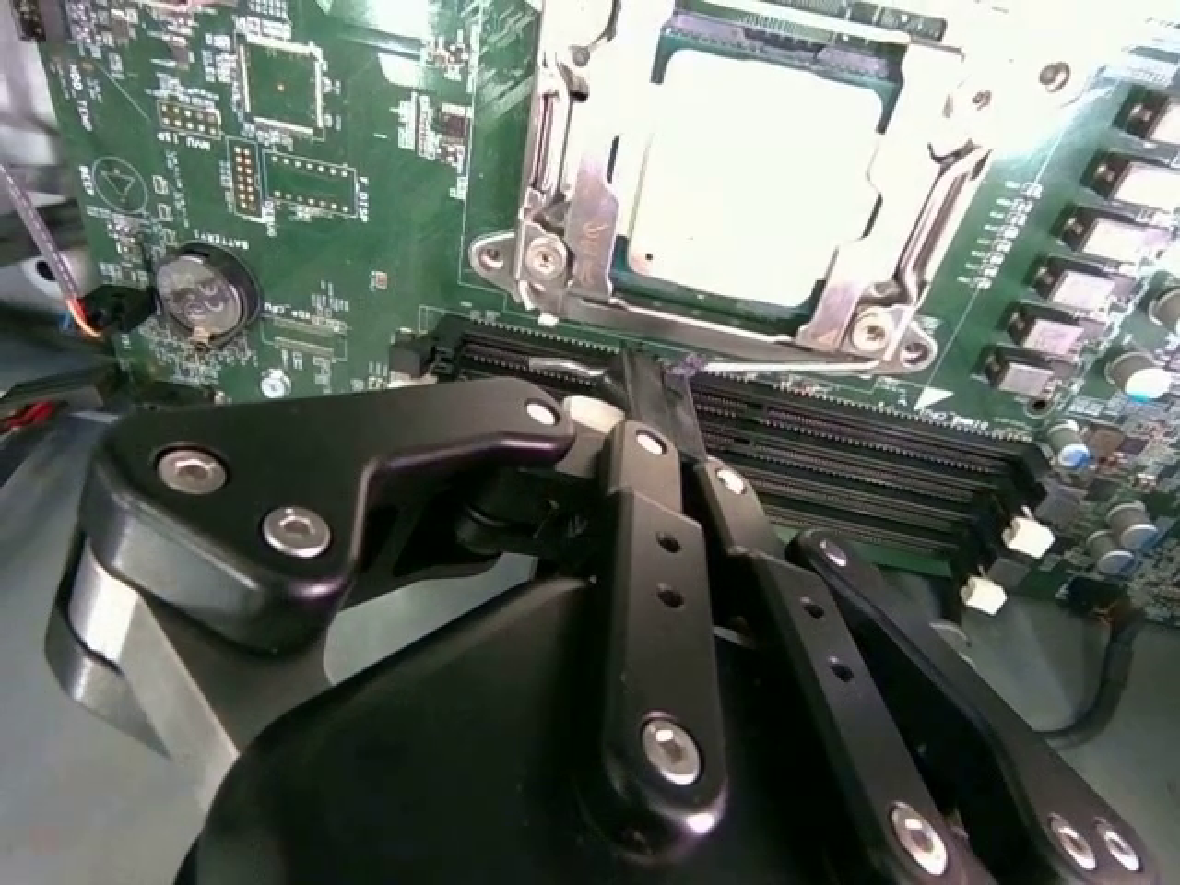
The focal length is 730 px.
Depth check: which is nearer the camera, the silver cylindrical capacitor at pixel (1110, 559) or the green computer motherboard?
I'd say the green computer motherboard.
